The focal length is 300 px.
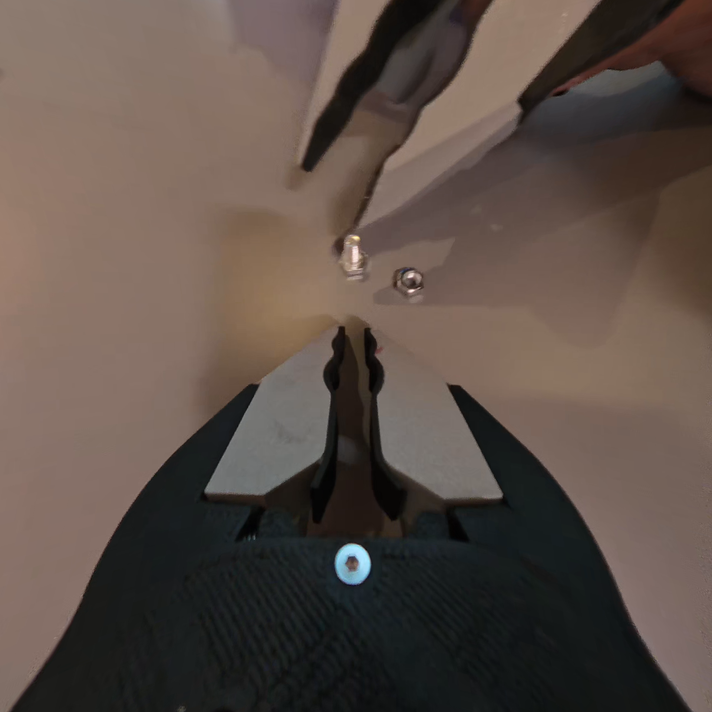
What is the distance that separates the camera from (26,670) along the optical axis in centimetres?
12.5

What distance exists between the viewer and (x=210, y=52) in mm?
200

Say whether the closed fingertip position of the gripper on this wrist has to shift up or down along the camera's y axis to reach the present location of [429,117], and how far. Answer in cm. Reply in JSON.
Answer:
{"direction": "up", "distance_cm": 6.4}

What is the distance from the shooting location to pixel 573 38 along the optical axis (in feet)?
0.267

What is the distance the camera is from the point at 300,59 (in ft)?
0.653

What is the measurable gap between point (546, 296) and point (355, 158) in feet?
0.453

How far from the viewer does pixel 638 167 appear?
0.595ft

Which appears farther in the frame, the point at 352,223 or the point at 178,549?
the point at 352,223

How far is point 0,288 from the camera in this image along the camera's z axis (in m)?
0.163

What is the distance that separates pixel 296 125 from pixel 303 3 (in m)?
0.106

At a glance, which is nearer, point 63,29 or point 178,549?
point 178,549

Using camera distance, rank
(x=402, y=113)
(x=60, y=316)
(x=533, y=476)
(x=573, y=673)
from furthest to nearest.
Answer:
(x=402, y=113)
(x=60, y=316)
(x=533, y=476)
(x=573, y=673)

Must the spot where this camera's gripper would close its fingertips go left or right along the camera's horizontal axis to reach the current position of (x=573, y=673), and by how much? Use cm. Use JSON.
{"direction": "right", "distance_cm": 2.9}

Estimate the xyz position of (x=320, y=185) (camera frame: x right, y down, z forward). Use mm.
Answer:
(-21, -102, 178)

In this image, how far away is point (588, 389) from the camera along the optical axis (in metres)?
0.152

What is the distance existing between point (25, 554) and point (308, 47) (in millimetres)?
327

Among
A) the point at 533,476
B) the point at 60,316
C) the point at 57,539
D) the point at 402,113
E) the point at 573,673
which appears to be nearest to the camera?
the point at 573,673

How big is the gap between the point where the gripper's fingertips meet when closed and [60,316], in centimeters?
15.8

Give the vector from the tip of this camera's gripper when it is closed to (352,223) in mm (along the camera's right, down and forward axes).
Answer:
(-1, -62, 20)

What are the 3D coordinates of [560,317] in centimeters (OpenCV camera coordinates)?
(11.0, -2.1, 16.1)

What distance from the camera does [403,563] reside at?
5.0 centimetres

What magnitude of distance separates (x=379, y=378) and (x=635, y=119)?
247mm

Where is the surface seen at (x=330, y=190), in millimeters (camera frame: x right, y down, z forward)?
(-15, -98, 177)

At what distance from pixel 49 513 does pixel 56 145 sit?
0.211 meters

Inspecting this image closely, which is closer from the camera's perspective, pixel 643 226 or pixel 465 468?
pixel 465 468

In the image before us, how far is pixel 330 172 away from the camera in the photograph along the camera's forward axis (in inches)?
7.10

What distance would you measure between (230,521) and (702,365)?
0.227 meters
